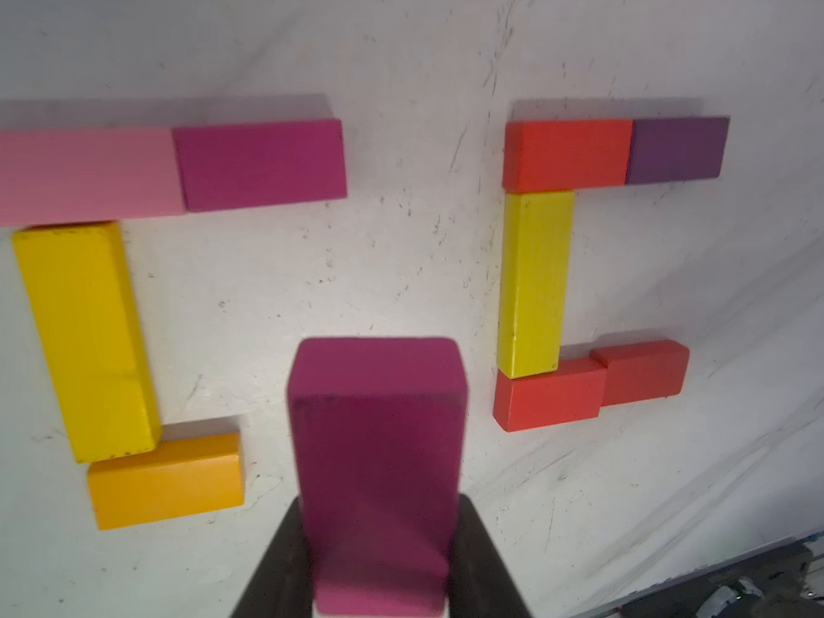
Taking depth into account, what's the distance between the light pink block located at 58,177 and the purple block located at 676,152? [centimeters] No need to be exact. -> 26 cm
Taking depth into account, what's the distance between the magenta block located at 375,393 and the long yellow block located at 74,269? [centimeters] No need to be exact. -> 14 cm
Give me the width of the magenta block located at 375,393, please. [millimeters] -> 27 mm
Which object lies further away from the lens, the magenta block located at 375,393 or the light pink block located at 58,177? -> The light pink block
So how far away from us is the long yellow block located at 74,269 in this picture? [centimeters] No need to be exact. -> 15 cm
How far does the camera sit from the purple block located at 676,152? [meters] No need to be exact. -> 0.20 m
